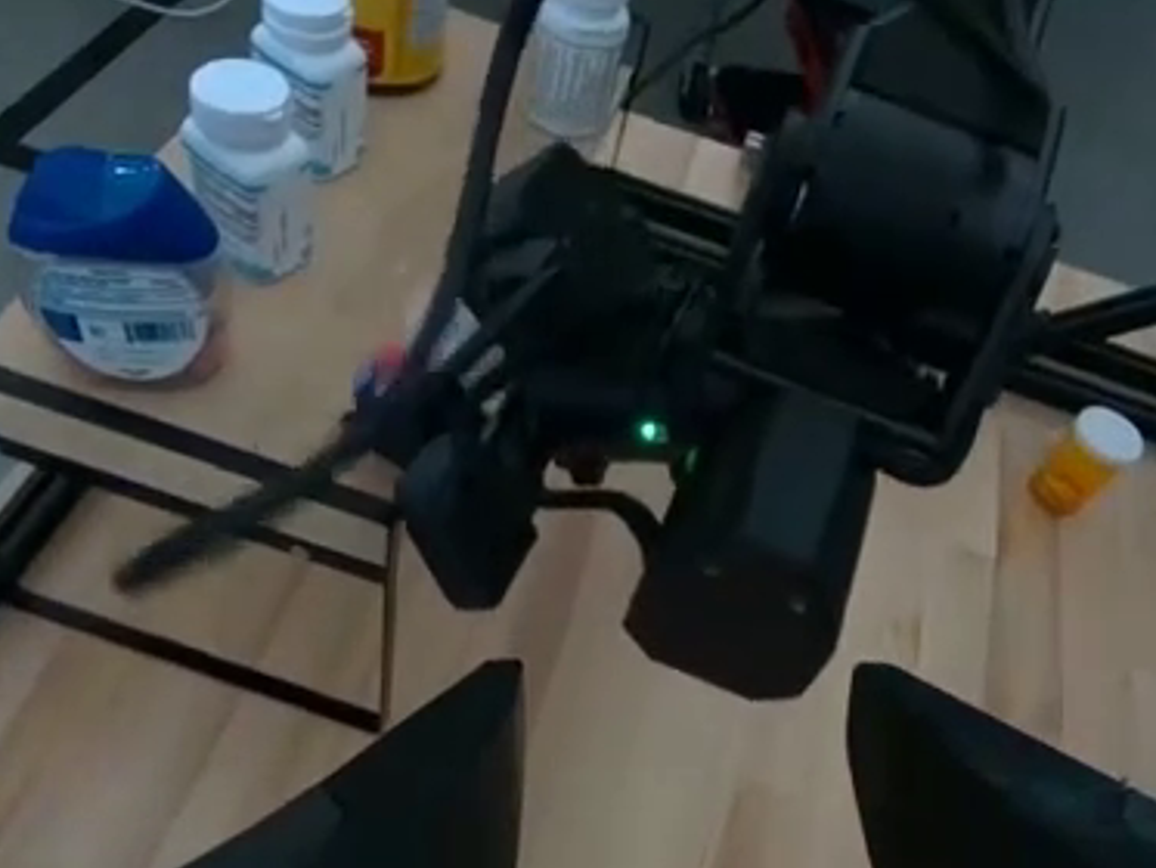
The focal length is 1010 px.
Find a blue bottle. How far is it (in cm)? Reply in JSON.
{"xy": [113, 234], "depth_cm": 35.0}
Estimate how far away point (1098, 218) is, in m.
2.64
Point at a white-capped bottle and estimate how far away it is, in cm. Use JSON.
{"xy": [587, 113], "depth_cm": 56.5}
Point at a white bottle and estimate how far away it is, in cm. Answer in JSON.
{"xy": [243, 147], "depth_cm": 41.1}
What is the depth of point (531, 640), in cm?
55.4
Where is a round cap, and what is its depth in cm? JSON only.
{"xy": [237, 85], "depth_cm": 40.5}
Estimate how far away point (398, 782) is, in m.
0.08
